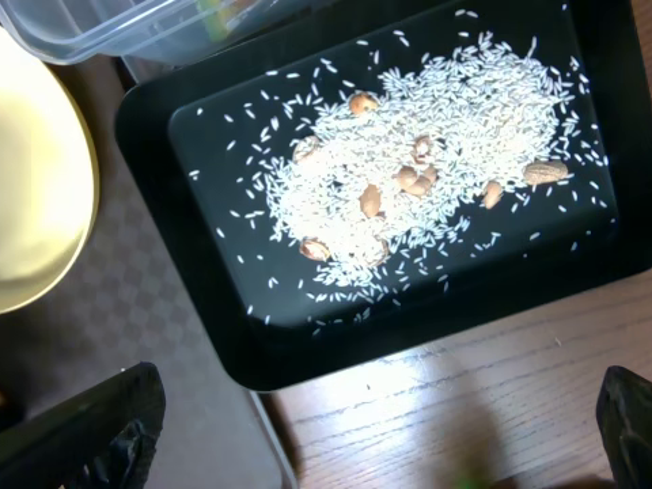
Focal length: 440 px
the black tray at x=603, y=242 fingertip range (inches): 9
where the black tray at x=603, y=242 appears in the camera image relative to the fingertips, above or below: above
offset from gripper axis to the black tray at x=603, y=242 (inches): right by 6, down by 2
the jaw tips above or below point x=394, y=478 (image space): above
